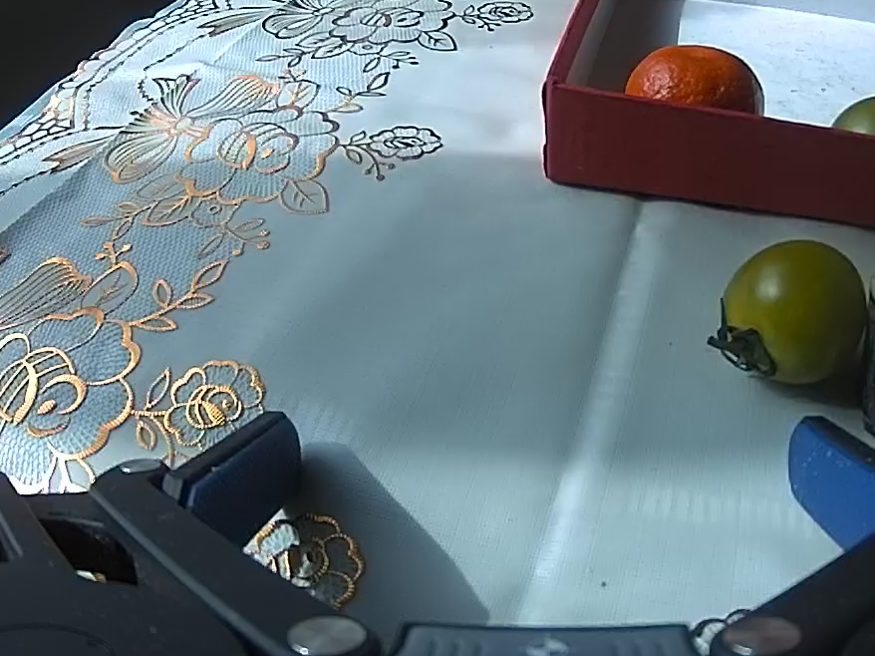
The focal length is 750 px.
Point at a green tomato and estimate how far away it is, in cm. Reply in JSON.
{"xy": [795, 302], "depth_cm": 15.0}
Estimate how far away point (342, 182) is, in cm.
22.7
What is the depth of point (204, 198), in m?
0.222
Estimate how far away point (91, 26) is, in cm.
60.8
